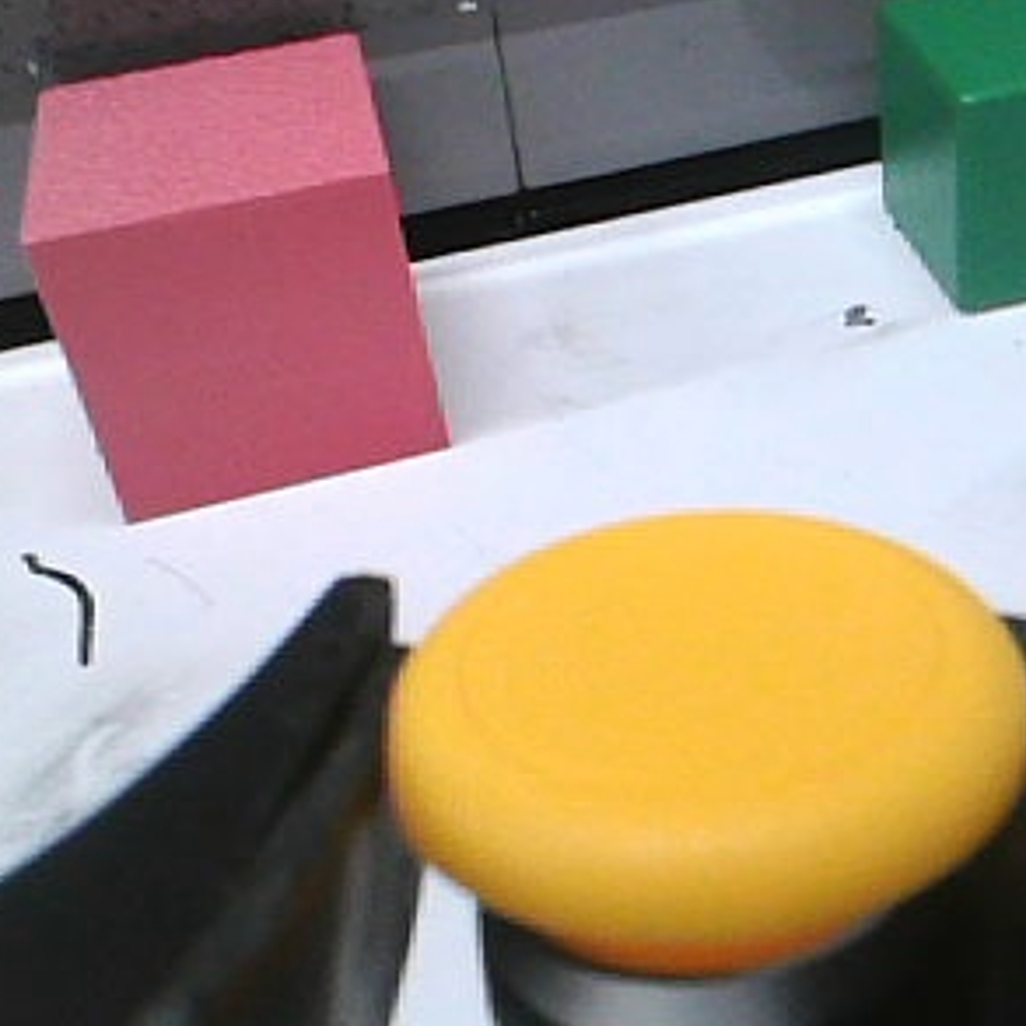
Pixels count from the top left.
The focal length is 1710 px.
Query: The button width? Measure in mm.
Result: 37 mm.
